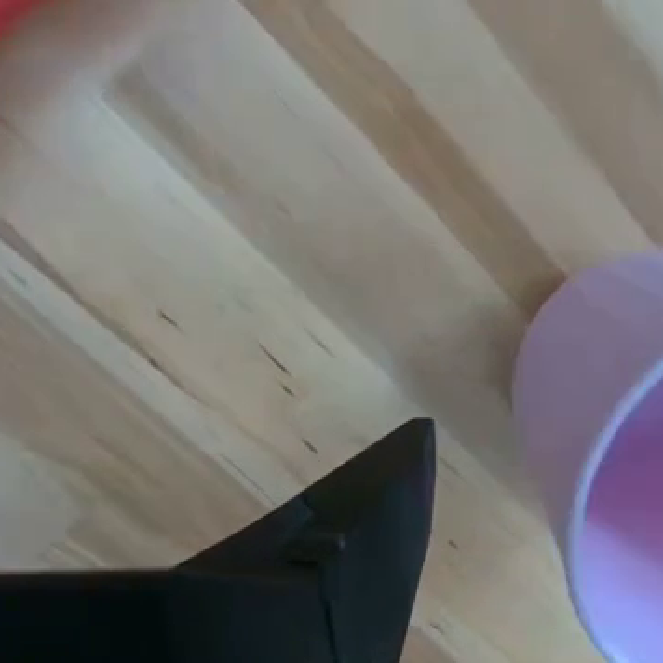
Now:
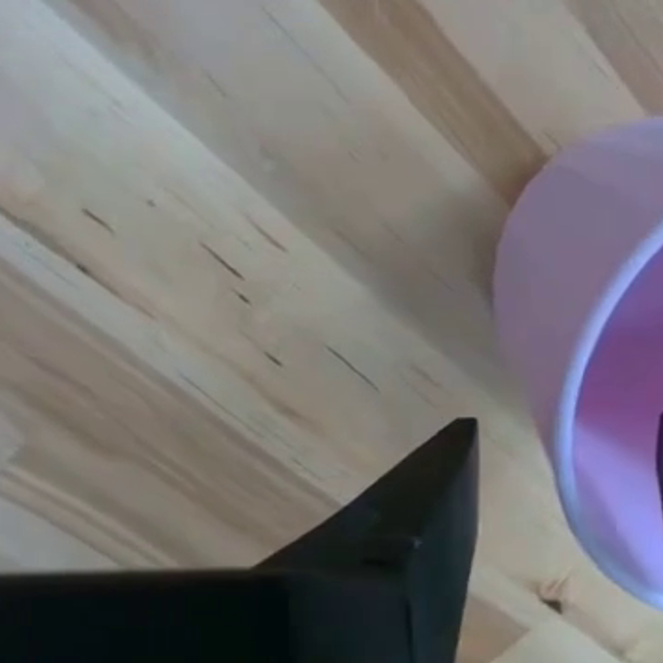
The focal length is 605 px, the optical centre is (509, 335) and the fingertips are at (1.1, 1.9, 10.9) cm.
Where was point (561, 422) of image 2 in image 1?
[573, 509]
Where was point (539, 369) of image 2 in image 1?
[555, 461]
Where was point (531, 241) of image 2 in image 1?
[549, 357]
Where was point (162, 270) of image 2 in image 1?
[221, 365]
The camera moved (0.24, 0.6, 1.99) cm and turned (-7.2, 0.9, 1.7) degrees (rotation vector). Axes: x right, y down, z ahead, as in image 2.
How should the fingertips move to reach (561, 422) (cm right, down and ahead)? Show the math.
In image 1: (573, 509)
Lens distortion: small
With the camera's turn undone = (573, 509) rotated by (7.2, -0.9, -1.7) degrees = (566, 427)
Parallax in x = 566 - 561 = 5 px, too small to triangulate
Estimated depth ≈ 8.5 cm
Right of the camera = (x - centre x) * depth / focal length = (561 - 509) * 8.5 / 605 = 0.7 cm
Down from the camera = (y - centre y) * depth / focal length = (422 - 335) * 8.5 / 605 = 1.2 cm
From the fingertips = (right, down, depth) - fingertips = (0.7, 1.2, 8.5) - (1.1, 1.9, 10.9) = (-0.4, -0.7, -2.4) cm
Between the fingers? maybe
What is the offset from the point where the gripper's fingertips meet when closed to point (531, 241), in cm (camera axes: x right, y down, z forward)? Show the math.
In image 1: (549, 357)
Lens distortion: small
With the camera's turn undone = (549, 357) rotated by (7.2, -0.9, -1.7) degrees = (539, 280)
Parallax in y = 280 - 241 = 39 px
Pixels from centre = 280 - 335 = -55 px
Depth = (focal length * move down - pixels from centre * move ahead) / parallax = (605 * 0.6 - (-55) * 1.99) / 39 = (363 - (-109.45)) / 39 = 472.45 / 39 = 12.1 cm
Right of the camera = (x - centre x) * depth / focal length = (531 - 509) * 12.1 / 605 = 0.4 cm
Down from the camera = (y - centre y) * depth / focal length = (241 - 335) * 12.1 / 605 = -1.9 cm
From the fingertips = (right, down, depth) - fingertips = (0.4, -1.9, 12.1) - (1.1, 1.9, 10.9) = (-0.7, -3.8, 1.2) cm
Between the fingers? no
